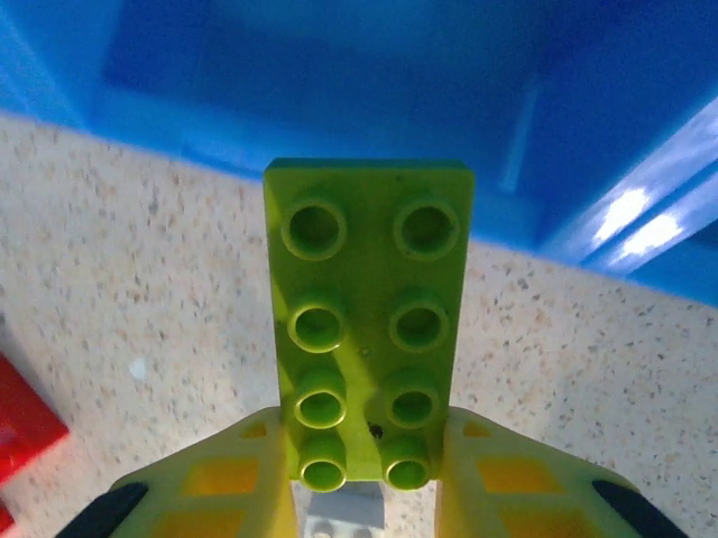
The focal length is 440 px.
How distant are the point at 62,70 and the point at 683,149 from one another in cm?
13.7

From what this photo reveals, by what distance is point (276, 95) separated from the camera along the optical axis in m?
0.168

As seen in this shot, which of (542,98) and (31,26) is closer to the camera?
(31,26)

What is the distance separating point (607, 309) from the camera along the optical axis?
17.7 cm

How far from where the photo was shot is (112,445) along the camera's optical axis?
0.195 metres

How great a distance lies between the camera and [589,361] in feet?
0.590

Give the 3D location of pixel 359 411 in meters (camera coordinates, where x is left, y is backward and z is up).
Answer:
(0.000, -0.085, -0.027)

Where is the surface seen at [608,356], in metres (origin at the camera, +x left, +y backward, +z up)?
(-0.102, -0.179, -0.034)

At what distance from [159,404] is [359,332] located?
0.150 meters

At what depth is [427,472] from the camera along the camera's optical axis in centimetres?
8.4

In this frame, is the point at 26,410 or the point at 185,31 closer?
the point at 185,31

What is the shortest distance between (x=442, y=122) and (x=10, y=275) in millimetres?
192

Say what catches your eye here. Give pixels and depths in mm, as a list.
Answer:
- blue tray [337,90]: 166 mm

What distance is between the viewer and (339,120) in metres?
0.168

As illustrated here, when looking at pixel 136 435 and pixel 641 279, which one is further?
pixel 136 435

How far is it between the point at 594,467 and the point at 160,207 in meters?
0.173

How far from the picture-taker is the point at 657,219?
0.316 ft

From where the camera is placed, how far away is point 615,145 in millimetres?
97
